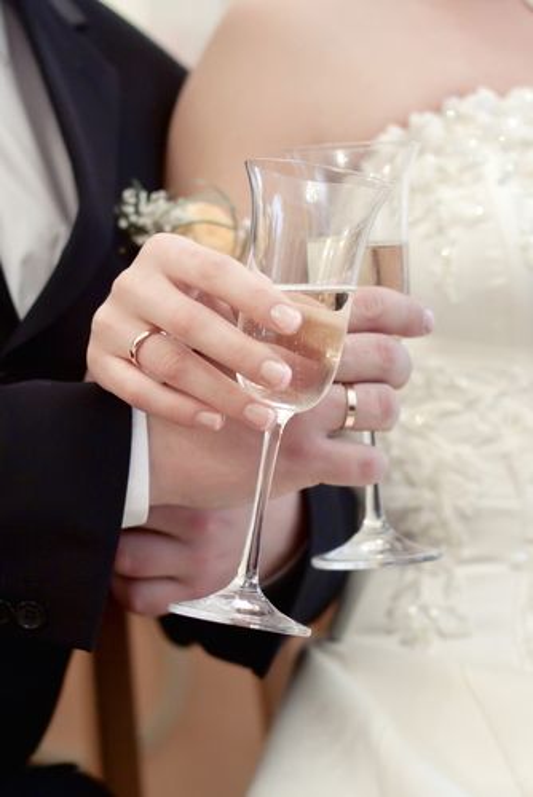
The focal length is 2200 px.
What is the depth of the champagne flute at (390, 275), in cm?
113.5
